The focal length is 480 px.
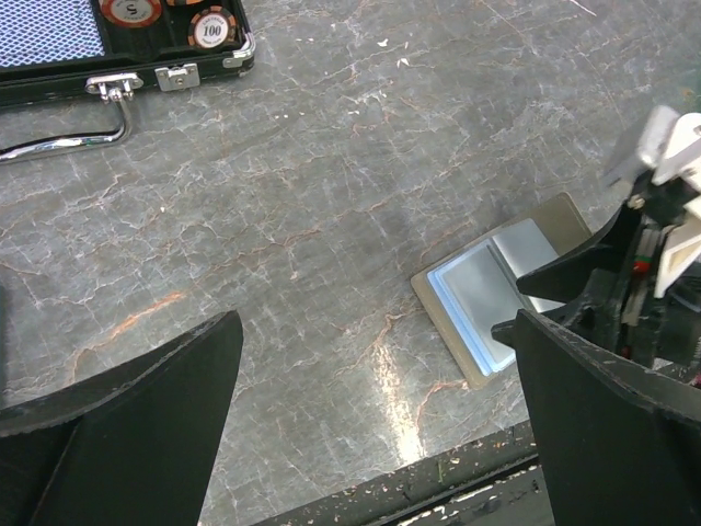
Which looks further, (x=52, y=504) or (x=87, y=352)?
(x=87, y=352)

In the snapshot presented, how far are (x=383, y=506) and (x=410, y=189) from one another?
0.249 m

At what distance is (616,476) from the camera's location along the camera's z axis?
83mm

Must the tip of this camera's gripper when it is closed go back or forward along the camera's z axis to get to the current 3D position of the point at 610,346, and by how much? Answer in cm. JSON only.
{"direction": "forward", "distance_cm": 8.1}

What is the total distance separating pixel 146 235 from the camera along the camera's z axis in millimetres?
347

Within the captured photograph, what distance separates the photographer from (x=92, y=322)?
32.8cm

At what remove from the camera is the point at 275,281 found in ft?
1.181

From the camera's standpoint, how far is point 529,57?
459 mm

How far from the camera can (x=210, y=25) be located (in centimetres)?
36.3

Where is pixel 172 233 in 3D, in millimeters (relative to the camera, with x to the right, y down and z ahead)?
(-128, -21, 351)

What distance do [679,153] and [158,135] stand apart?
0.335 meters

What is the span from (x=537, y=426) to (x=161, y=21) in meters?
0.376

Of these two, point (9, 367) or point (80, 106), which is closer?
point (9, 367)

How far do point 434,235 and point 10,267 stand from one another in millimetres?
303

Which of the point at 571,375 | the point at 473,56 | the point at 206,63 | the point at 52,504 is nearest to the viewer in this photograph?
the point at 52,504

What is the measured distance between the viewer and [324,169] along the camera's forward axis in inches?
15.24

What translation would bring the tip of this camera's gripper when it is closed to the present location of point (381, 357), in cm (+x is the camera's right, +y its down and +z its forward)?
(1.6, 5.4, 21.6)

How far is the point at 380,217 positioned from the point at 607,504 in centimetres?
31.5

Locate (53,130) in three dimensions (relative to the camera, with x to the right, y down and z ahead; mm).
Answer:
(-209, -93, 348)

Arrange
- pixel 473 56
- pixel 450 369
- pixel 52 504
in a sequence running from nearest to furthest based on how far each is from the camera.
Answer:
pixel 52 504, pixel 450 369, pixel 473 56

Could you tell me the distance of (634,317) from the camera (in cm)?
21.9

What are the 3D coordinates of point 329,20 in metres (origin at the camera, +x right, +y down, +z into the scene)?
(-0.018, -0.213, 0.417)

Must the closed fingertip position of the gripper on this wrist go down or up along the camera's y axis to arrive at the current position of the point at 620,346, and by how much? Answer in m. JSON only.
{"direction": "down", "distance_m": 0.024}

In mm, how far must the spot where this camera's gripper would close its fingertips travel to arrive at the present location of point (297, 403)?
218

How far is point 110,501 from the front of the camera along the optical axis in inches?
3.16

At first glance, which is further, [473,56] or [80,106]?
[473,56]

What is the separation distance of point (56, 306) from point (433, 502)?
0.299 m
